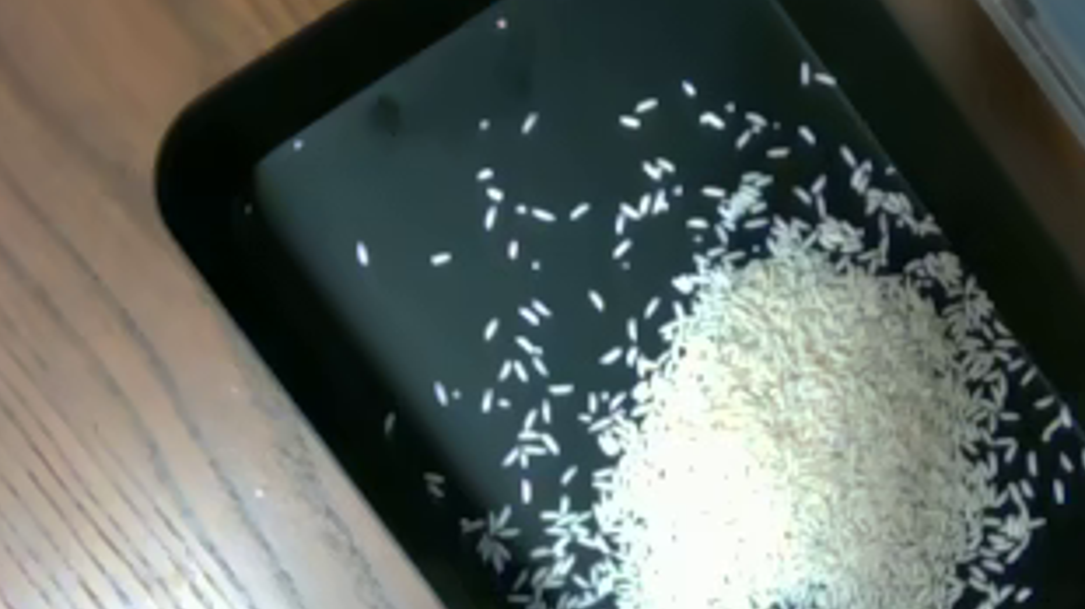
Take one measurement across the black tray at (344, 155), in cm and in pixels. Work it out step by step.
Physical size ≈ 19.7 cm
Edge pixels: (431, 586), (1000, 172)
Apparent size = √((1000 − 431)² + (586 − 172)²) = 704 px
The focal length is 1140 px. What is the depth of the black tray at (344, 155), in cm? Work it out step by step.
Depth = focal length × physical size ÷ apparent size = 1140 × 19.7 ÷ 704 = 31.9 cm
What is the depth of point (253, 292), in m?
0.318
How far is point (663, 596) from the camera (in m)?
0.326
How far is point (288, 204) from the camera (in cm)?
32.0
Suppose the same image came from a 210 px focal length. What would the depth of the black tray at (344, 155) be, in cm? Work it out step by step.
Depth = focal length × physical size ÷ apparent size = 210 × 19.7 ÷ 704 = 5.9 cm
